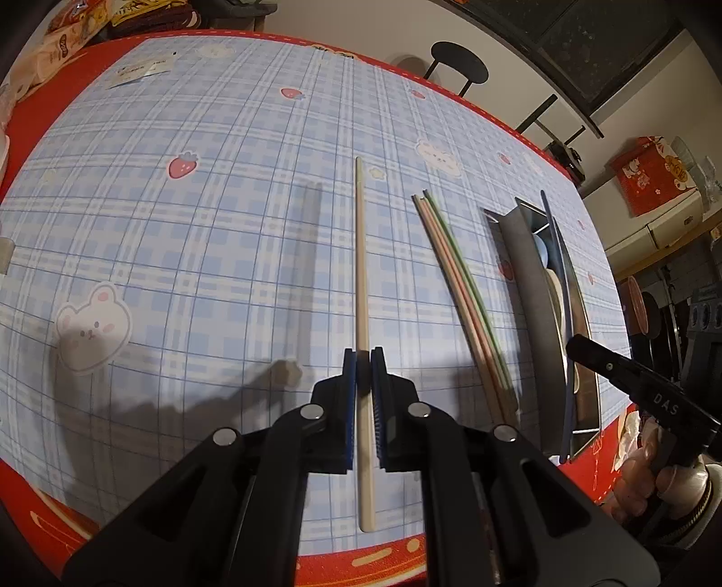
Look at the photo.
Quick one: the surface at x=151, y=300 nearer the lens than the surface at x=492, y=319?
Yes
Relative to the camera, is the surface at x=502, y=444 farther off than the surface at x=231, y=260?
No
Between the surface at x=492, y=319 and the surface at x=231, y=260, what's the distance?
22.2 centimeters
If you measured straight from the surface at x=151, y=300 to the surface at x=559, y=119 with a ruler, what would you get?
183.2 centimeters
